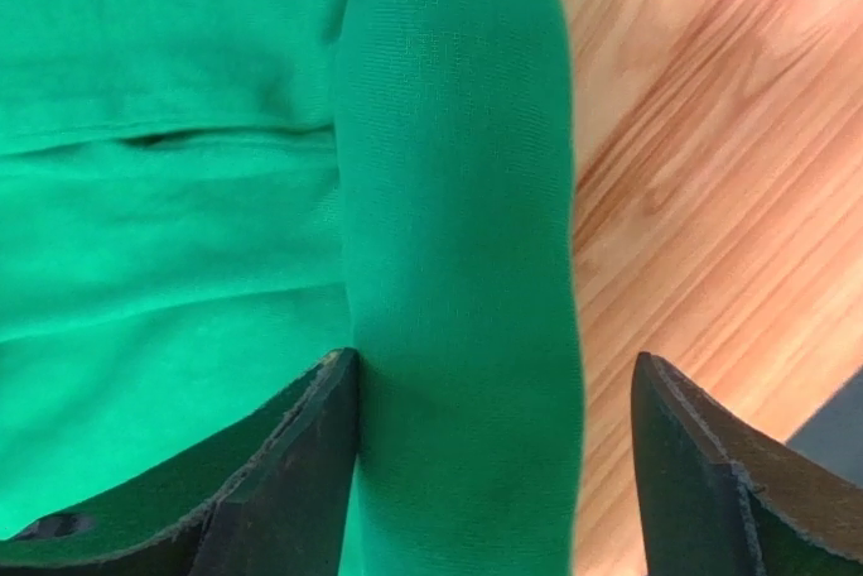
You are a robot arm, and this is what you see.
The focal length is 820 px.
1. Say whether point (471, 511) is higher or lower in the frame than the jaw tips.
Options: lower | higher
lower
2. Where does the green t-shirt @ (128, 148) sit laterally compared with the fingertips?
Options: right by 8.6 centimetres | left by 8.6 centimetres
left by 8.6 centimetres
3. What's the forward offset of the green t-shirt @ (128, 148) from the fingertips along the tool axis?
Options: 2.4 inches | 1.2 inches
2.4 inches
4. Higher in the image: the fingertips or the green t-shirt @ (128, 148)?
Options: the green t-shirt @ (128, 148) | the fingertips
the green t-shirt @ (128, 148)
